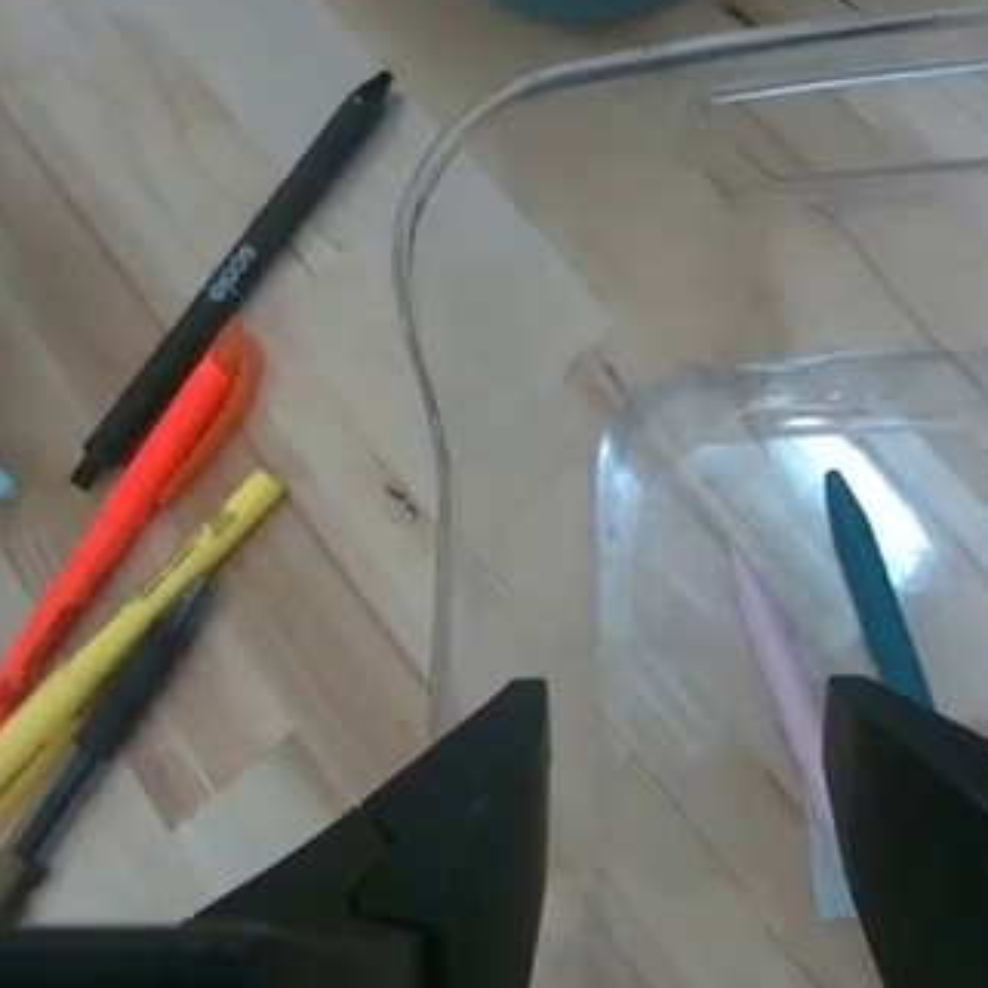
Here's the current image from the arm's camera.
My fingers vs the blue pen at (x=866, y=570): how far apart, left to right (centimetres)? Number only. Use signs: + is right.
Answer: +5.3
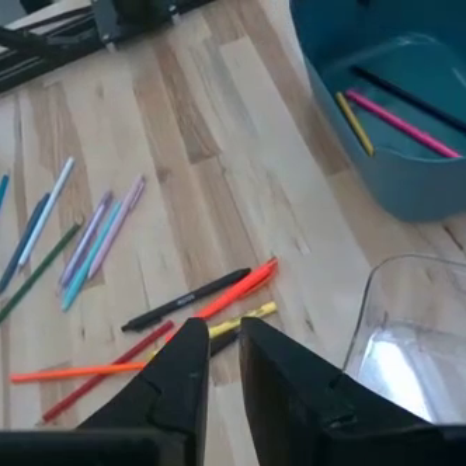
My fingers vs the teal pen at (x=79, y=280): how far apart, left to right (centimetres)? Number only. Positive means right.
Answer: -12.2
